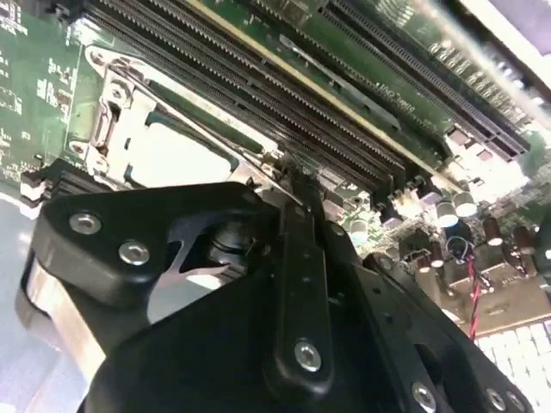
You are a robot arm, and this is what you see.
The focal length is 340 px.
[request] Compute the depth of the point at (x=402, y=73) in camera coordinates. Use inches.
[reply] 4.2 inches.
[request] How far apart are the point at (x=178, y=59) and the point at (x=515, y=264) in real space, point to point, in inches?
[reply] 6.8 inches.
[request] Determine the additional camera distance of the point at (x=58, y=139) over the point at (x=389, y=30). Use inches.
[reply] 2.6 inches.
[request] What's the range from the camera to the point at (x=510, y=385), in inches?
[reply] 3.2 inches.
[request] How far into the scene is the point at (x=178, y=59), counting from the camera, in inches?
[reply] 4.9 inches.
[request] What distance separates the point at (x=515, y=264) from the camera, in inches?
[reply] 6.3 inches.
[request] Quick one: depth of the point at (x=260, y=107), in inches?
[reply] 5.3 inches.
